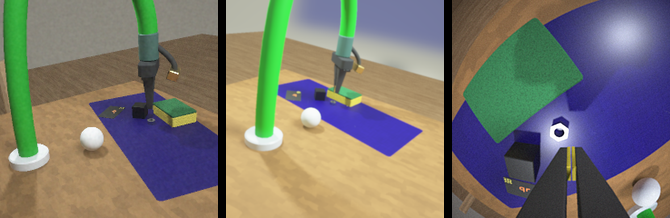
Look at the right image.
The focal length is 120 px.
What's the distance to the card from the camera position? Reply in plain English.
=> Maybe 182 mm.
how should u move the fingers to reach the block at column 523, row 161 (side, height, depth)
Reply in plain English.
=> Move 50 mm to the left, 23 mm down and 15 mm forward.
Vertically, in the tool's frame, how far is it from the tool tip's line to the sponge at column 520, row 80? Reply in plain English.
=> 59 mm up relative to the gripper axis.
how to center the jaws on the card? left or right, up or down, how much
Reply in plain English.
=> 95 mm to the left and 120 mm down, then it's aligned.
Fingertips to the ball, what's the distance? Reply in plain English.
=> Looks like 157 mm.
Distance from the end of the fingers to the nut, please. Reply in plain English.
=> That's about 48 mm.
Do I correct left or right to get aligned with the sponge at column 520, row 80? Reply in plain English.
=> It's left for the sponge at column 520, row 80.
